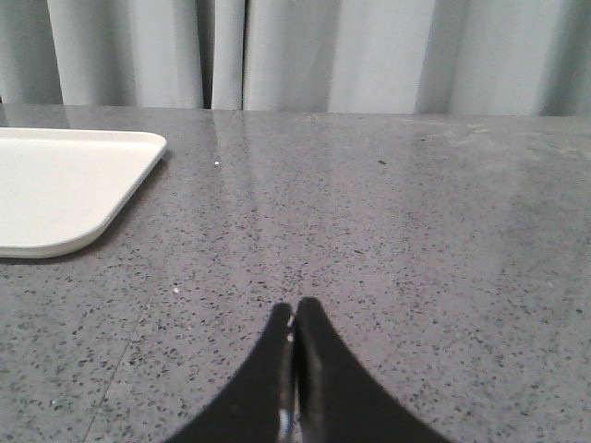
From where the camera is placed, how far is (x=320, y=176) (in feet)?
1.35

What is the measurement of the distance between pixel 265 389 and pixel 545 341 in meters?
0.20

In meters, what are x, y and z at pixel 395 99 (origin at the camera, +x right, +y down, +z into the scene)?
(0.139, -0.151, 0.615)

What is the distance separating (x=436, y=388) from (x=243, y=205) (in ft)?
0.67

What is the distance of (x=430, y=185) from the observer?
0.40 m

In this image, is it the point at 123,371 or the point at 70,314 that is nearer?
the point at 123,371

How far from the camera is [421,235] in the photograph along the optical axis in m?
0.32

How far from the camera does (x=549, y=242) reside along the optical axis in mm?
316

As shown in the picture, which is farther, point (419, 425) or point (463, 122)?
point (463, 122)

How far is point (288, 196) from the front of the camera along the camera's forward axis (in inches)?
14.65

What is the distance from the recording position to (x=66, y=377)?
0.658 ft

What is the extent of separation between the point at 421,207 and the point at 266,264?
14.6 centimetres

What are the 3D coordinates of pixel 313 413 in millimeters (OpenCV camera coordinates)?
(3, 31, 69)

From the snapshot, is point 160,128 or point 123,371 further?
point 160,128

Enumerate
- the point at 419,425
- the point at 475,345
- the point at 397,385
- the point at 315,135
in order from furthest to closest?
1. the point at 315,135
2. the point at 475,345
3. the point at 397,385
4. the point at 419,425

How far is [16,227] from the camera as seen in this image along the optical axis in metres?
0.31

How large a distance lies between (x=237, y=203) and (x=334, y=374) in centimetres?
28.6

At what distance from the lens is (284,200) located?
36.5cm

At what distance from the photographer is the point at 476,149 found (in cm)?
48.7

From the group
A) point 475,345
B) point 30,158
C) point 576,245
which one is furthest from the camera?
point 30,158

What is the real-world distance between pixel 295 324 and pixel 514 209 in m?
0.32

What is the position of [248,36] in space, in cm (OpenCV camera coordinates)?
(-5.5, -22.0, 57.7)

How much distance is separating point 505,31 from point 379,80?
164 millimetres
